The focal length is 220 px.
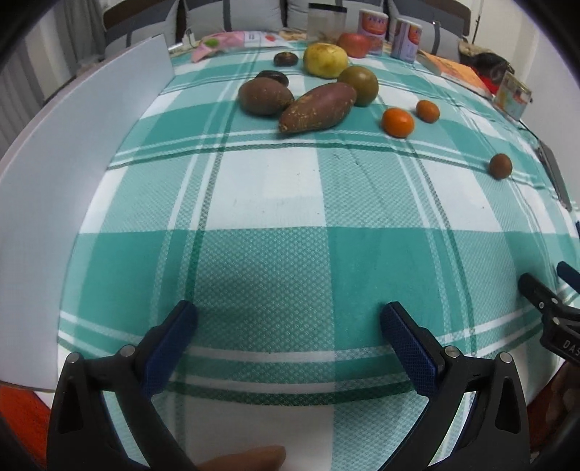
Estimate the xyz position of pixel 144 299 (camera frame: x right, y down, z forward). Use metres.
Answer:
(-0.087, 0.036, 0.113)

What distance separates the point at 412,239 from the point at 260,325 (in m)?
0.106

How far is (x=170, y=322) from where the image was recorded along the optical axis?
0.084 meters

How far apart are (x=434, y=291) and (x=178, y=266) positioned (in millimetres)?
155

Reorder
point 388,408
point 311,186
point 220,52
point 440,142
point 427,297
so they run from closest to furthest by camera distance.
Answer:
1. point 388,408
2. point 427,297
3. point 311,186
4. point 440,142
5. point 220,52

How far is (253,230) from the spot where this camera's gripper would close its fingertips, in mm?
45

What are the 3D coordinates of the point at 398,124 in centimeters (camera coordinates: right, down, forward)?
(10.3, -10.7, 16.8)

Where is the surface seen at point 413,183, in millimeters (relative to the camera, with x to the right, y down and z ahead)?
(99, -44, 152)

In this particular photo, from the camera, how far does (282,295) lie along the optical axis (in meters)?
0.115

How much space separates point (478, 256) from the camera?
0.397 ft

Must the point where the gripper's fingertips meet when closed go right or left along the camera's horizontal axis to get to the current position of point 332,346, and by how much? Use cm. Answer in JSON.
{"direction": "right", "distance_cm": 2.3}

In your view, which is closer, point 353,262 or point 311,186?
point 353,262

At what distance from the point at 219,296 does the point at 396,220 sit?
11.9cm

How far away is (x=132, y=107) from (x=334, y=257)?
0.300 metres

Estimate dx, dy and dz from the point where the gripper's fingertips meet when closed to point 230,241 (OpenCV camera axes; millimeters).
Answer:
(-34, -34, 0)

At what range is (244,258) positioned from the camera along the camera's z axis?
0.412 ft

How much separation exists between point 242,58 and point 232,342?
46.1 centimetres

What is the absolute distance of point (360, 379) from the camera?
9.1 centimetres

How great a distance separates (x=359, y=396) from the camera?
0.087 meters

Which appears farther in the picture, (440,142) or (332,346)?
(440,142)

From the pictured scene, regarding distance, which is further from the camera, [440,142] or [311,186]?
[440,142]

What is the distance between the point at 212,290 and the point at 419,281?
12.0 centimetres

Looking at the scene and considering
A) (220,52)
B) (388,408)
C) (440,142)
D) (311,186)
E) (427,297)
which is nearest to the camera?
(388,408)

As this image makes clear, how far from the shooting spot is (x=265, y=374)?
0.095m

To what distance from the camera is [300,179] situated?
15.3cm

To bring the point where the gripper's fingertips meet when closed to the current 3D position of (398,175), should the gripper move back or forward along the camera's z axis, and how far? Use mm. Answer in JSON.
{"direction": "forward", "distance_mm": 25}

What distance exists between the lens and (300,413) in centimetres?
8.4
